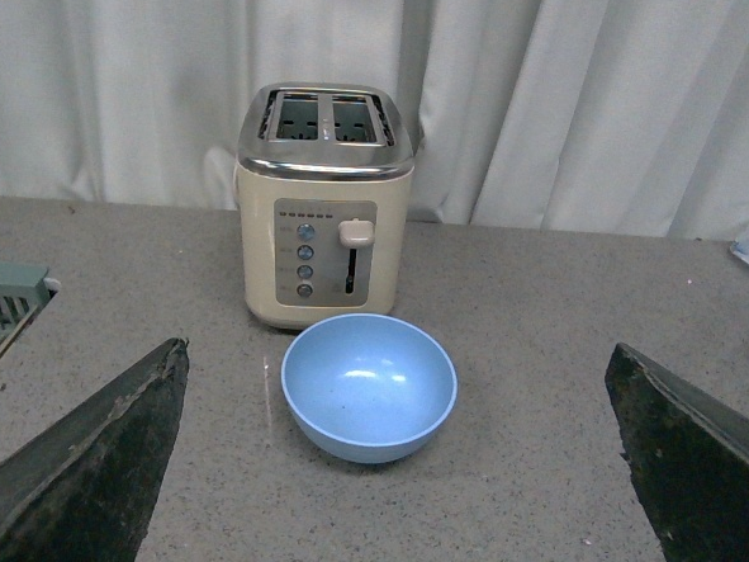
how far till the fingertips are even with the blue bowl at pixel (370, 388)
~253 millimeters

